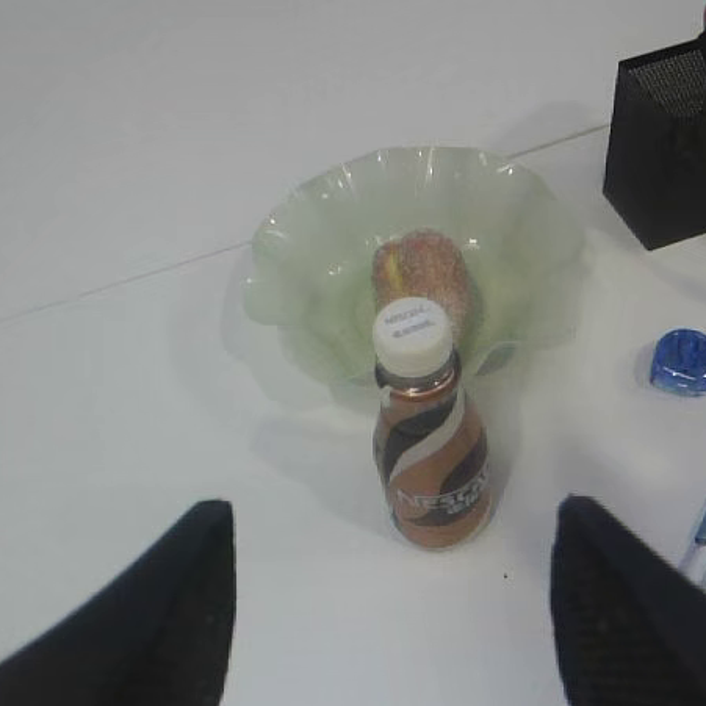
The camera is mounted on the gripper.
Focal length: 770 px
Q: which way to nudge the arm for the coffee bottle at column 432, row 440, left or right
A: right
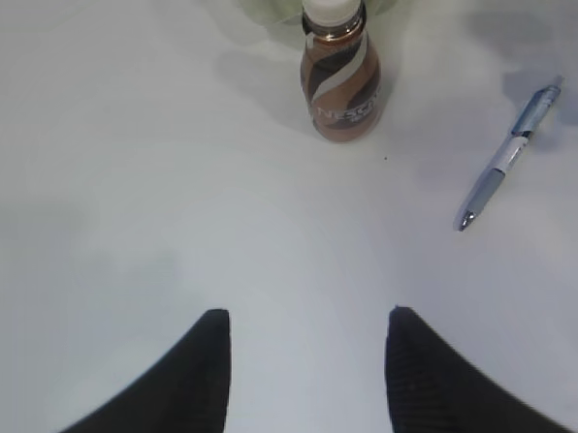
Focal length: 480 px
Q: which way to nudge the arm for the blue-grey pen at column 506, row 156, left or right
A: right
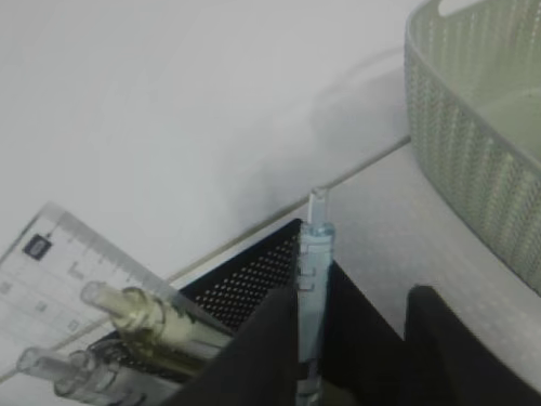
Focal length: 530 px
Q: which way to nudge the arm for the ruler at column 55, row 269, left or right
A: left
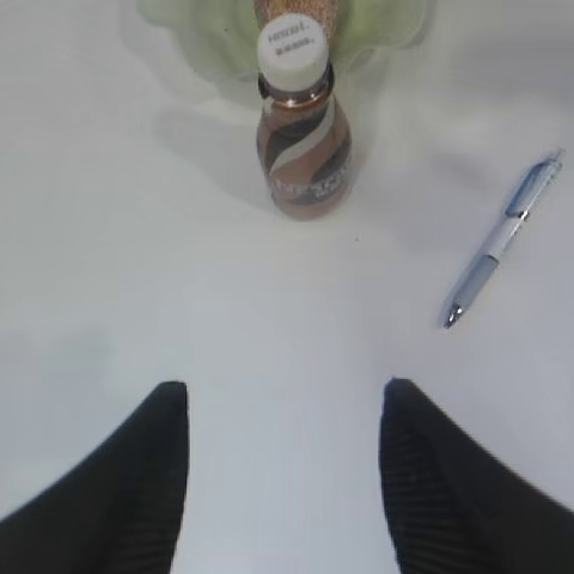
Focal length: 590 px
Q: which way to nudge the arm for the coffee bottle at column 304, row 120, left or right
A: right
